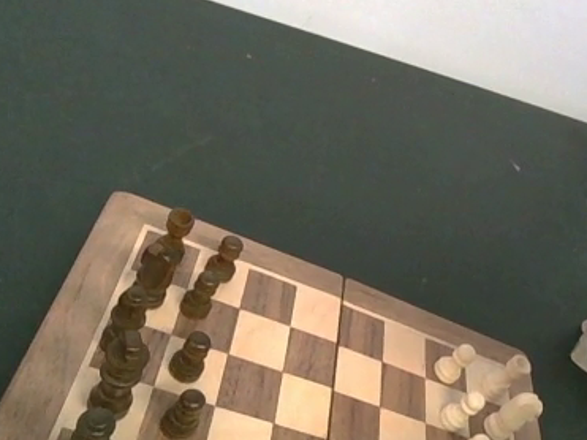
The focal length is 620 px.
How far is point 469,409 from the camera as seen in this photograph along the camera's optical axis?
324 millimetres

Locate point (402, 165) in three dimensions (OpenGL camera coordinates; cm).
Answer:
(9.8, 4.8, -55.3)

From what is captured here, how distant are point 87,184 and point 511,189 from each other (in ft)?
1.333

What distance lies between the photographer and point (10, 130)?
0.395m

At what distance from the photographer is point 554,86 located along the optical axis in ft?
2.665

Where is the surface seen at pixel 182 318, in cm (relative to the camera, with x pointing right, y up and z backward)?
(-5.6, -5.0, -31.8)

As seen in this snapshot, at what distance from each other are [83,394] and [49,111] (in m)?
0.216

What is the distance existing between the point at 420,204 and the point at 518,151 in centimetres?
21.8

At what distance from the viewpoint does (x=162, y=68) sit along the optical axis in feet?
1.642

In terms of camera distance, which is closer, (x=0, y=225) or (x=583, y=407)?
(x=0, y=225)

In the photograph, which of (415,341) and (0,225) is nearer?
(0,225)

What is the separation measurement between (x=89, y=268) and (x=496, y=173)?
43.5cm

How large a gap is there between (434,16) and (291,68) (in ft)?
0.706

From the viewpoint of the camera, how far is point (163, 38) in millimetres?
531

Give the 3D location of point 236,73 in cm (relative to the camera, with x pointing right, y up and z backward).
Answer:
(-4.6, 12.1, -53.9)

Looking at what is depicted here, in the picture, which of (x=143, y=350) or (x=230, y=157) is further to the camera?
(x=230, y=157)

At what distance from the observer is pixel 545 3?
2.341 ft

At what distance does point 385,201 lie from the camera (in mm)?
503

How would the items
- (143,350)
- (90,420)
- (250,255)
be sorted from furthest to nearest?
(250,255), (143,350), (90,420)

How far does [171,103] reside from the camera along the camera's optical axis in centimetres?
47.5

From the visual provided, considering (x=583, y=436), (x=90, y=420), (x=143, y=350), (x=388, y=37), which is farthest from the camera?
(x=388, y=37)

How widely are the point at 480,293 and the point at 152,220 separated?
0.851 ft

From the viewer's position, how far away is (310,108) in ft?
1.812
